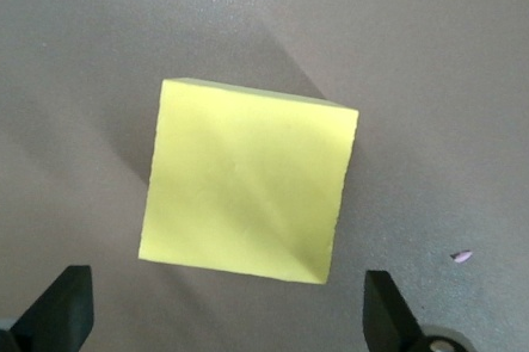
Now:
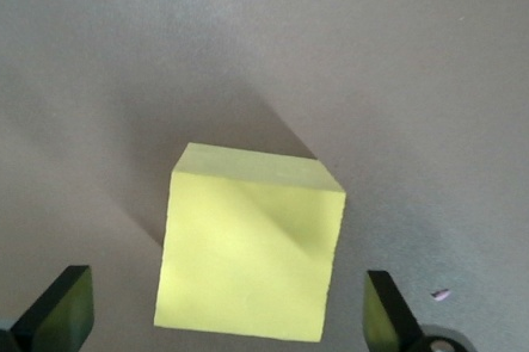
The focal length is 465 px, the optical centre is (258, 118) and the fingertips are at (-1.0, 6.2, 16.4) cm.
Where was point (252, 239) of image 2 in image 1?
[251, 162]
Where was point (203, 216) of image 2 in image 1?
[196, 132]
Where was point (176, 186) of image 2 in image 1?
[166, 97]
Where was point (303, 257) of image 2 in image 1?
[309, 184]
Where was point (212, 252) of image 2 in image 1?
[205, 175]
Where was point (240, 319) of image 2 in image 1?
[236, 255]
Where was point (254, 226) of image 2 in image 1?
[254, 146]
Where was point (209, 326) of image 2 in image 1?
[201, 261]
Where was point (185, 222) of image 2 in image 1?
[176, 139]
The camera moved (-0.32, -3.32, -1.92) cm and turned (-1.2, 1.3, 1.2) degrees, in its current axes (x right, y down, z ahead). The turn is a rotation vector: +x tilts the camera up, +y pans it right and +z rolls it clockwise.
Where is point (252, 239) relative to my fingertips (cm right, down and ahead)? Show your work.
Match in image 1: (251, 162)
Lens distortion: small
Without the rotation = (251, 162) rotated by (1.2, -1.3, -1.2) degrees = (241, 152)
Disparity in y = 152 - 239 = -87 px
Pixels from centre = 152 - 118 = 34 px
Depth = (focal length * move down - pixels from centre * move ahead) / disparity = (465 * (-3.32) - 34 * (-1.92)) / (-87) = (-1543.8 - (-65.28)) / (-87) = -1478.52 / (-87) = 17.0 cm
Right of the camera = (x - centre x) * depth / focal length = (252 - 258) * 17.0 / 465 = -0.2 cm
Down from the camera = (y - centre y) * depth / focal length = (239 - 118) * 17.0 / 465 = 4.4 cm
Offset = (right, down, depth) - fingertips = (-0.2, 4.4, 17.0) - (-1.0, 6.2, 16.4) = (0.8, -1.8, 0.6) cm
Between the fingers? maybe
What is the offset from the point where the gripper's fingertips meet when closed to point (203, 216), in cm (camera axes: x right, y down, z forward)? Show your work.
Match in image 1: (196, 132)
Lens distortion: small
Without the rotation = (196, 132) rotated by (1.2, -1.3, -1.2) degrees = (185, 124)
Disparity in y = 124 - 216 = -92 px
Pixels from centre = 124 - 118 = 6 px
Depth = (focal length * move down - pixels from centre * move ahead) / disparity = (465 * (-3.32) - 6 * (-1.92)) / (-92) = (-1543.8 - (-11.52)) / (-92) = -1532.28 / (-92) = 16.7 cm
Right of the camera = (x - centre x) * depth / focal length = (203 - 258) * 16.7 / 465 = -2.0 cm
Down from the camera = (y - centre y) * depth / focal length = (216 - 118) * 16.7 / 465 = 3.5 cm
Offset = (right, down, depth) - fingertips = (-2.0, 3.5, 16.7) - (-1.0, 6.2, 16.4) = (-1.0, -2.7, 0.3) cm
Between the fingers? no
